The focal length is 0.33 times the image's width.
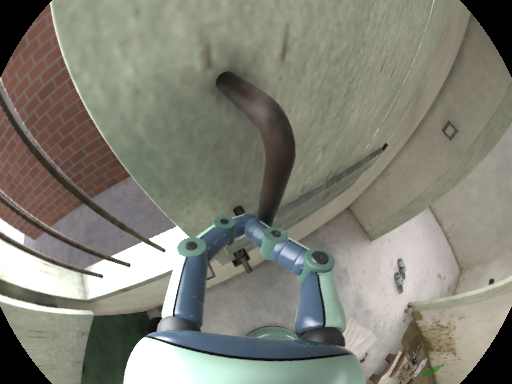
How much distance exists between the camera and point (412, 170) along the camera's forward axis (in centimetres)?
79.2

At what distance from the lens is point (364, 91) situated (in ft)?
0.37

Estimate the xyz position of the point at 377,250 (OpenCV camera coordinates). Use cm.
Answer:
(123.2, 59.3, 133.2)

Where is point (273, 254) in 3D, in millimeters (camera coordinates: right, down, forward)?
(7, 26, 68)

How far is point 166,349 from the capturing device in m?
0.02

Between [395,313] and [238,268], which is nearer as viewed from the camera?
[238,268]

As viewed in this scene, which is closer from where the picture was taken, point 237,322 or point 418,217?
point 237,322

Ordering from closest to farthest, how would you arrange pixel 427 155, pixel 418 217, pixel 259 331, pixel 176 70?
1. pixel 176 70
2. pixel 427 155
3. pixel 259 331
4. pixel 418 217

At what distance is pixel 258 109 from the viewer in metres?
0.04

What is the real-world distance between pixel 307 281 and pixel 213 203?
0.324 ft

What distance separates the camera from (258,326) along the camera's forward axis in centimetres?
100.3

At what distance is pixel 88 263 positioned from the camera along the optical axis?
3.467 feet

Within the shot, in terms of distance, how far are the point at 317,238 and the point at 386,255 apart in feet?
2.78

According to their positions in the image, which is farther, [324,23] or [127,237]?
[127,237]

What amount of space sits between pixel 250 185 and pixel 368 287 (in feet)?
5.58

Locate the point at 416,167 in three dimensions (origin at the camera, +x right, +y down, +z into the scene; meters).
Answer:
(1.069, -0.163, 0.755)

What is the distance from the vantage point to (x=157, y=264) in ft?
1.10

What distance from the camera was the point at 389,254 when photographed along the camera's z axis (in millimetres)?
1302

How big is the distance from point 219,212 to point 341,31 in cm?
16.5

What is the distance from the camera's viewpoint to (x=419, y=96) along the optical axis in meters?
0.29

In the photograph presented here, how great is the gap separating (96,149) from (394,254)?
10.846 ft

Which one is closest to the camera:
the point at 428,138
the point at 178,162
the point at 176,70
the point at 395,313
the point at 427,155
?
the point at 176,70

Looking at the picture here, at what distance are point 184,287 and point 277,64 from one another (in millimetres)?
96
